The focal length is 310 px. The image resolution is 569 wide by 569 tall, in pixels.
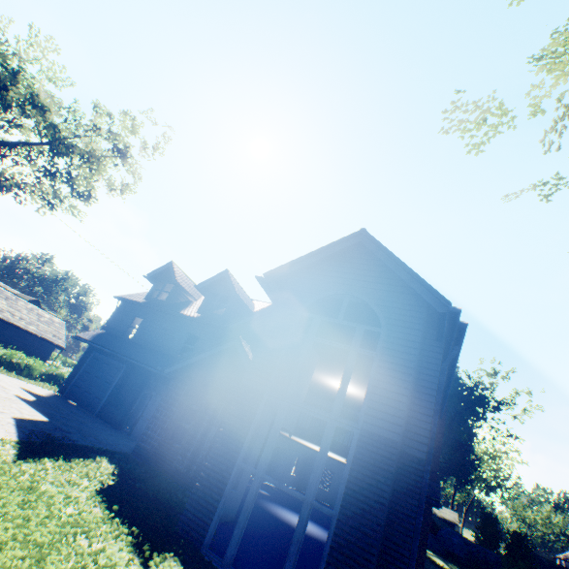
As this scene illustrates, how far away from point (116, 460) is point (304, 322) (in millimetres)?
8012

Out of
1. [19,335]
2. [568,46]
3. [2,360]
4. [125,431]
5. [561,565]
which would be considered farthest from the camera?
[561,565]

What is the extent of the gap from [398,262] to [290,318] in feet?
11.2

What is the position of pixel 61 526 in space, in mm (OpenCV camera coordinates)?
(-4462, 4859, 6115)

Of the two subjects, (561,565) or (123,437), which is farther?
(561,565)

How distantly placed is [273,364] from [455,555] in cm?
3961

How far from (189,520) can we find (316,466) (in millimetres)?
3188

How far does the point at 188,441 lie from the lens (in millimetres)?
11914

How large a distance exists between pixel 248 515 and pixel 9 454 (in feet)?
21.6

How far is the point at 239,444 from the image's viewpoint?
7.64m

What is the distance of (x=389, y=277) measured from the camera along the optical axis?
29.3ft

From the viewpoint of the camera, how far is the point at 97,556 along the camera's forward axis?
556cm

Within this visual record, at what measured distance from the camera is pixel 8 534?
5147 millimetres

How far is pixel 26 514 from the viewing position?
5.93 metres

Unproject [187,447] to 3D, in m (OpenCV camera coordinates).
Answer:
(-3.69, 6.22, 11.77)

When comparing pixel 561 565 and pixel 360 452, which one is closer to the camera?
pixel 360 452

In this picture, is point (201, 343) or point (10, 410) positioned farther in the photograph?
point (201, 343)

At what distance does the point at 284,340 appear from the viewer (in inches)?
349

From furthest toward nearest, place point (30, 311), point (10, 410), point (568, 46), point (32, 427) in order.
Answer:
1. point (30, 311)
2. point (10, 410)
3. point (32, 427)
4. point (568, 46)

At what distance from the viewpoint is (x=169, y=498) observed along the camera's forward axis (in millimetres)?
8582

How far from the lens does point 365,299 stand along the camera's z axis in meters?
8.76

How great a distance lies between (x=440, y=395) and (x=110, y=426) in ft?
52.6

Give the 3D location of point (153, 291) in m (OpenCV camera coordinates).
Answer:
(-9.46, 0.52, 22.17)
